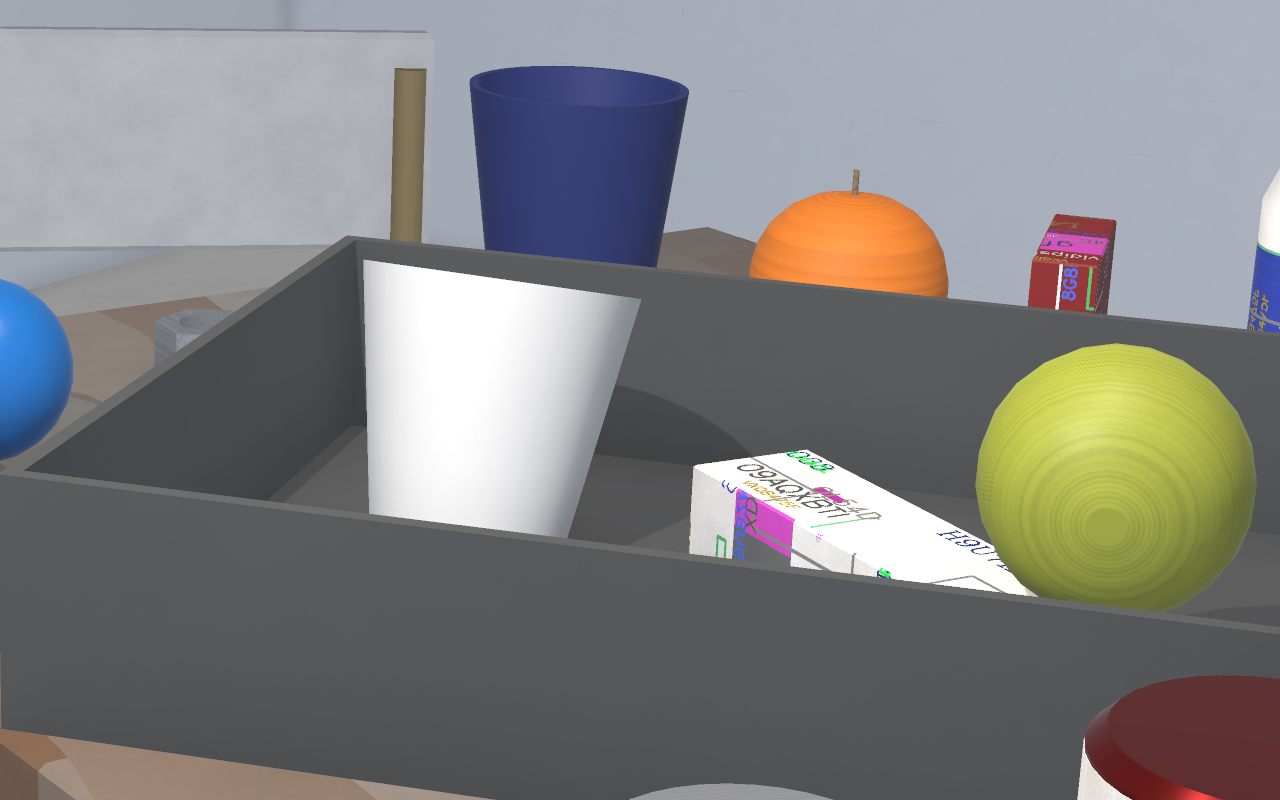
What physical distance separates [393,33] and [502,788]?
1.725 metres

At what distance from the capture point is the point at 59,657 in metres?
0.774

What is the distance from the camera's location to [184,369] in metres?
0.879

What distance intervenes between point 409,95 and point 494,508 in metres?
1.568

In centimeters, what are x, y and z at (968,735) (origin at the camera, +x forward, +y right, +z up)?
(72.2, 8.4, -8.6)

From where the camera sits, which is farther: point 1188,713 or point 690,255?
point 690,255

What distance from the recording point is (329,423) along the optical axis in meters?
1.032

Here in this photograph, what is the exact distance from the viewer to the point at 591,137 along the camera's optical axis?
1.133 metres

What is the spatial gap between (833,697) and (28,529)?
8.82 inches

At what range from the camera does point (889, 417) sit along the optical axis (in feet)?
3.320

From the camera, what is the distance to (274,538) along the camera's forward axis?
75.0 cm

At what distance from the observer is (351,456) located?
102.3 cm

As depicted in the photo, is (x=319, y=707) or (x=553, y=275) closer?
(x=319, y=707)

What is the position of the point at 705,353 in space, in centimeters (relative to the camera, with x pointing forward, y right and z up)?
(102.0, 2.4, 1.7)

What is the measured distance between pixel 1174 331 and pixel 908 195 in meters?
3.718

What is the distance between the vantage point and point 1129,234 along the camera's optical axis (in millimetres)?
4489

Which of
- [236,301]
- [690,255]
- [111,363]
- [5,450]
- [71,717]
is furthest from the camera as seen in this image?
[690,255]
